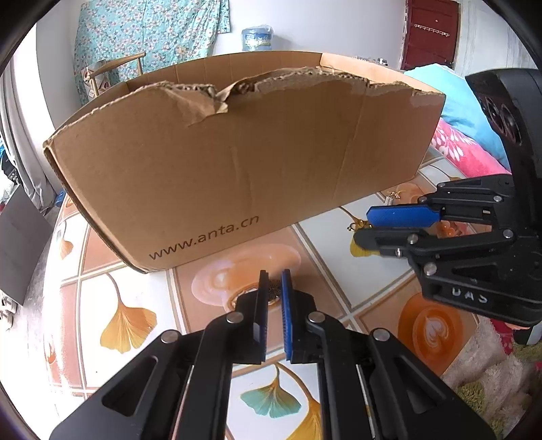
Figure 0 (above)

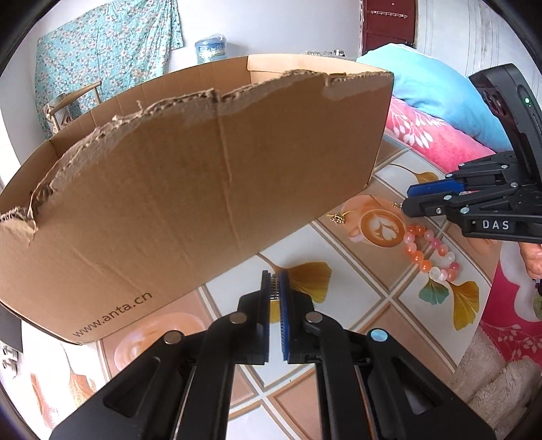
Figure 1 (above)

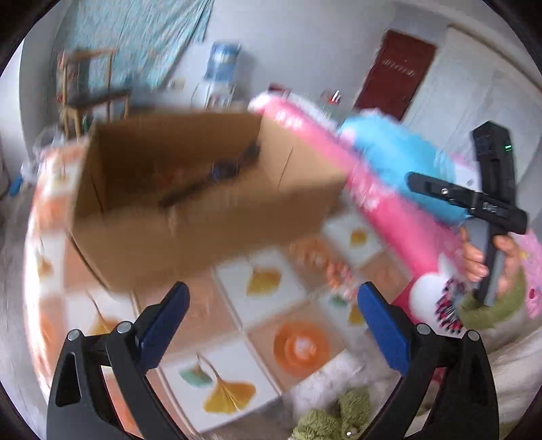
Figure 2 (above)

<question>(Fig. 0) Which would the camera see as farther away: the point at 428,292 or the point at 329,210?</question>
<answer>the point at 329,210</answer>
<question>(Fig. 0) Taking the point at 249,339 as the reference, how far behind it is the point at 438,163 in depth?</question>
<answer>6.0 inches</answer>
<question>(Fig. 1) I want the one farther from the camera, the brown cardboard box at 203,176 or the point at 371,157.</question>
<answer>the point at 371,157</answer>
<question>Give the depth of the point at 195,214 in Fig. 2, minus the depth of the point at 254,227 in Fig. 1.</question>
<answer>1.0 inches</answer>
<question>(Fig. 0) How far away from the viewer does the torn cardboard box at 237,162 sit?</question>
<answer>3.8 inches</answer>
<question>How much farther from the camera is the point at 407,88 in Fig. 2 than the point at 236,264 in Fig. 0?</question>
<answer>62.0 inches</answer>
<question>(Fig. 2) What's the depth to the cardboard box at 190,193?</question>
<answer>11.9 inches</answer>
